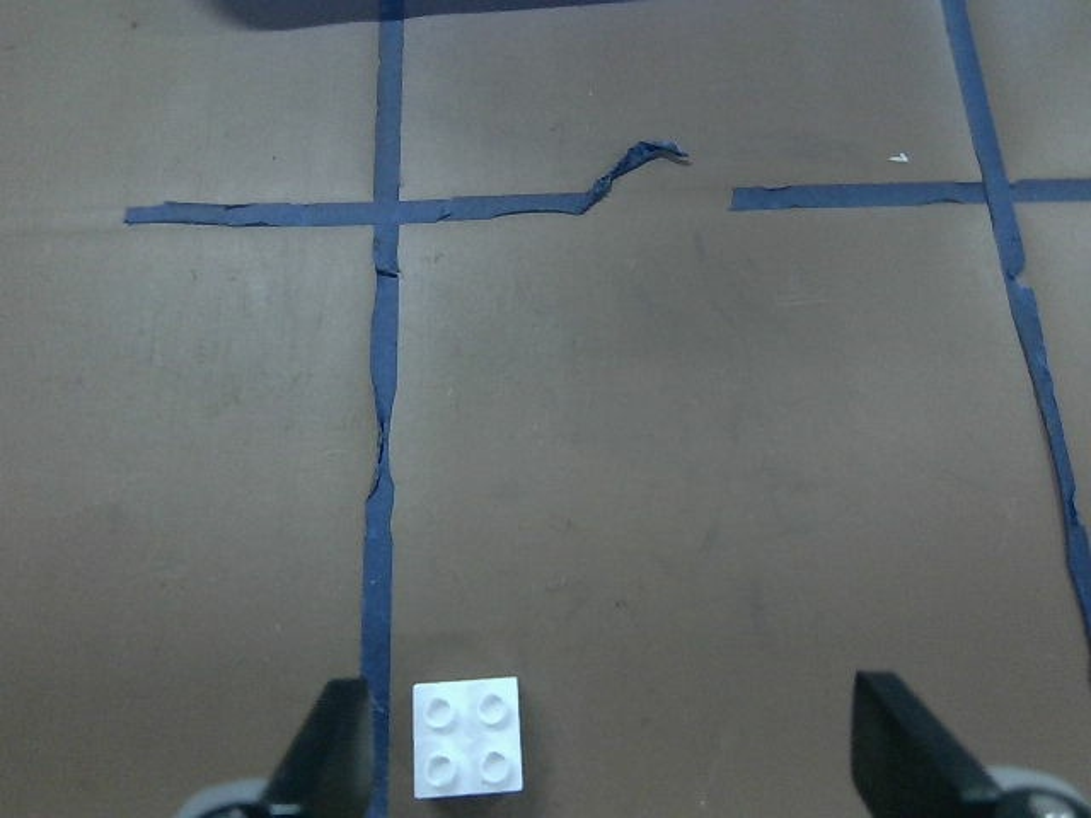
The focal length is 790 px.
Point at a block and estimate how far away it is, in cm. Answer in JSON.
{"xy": [467, 754], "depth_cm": 23.2}
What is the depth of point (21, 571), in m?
0.268
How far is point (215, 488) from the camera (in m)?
0.276
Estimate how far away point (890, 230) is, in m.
0.304
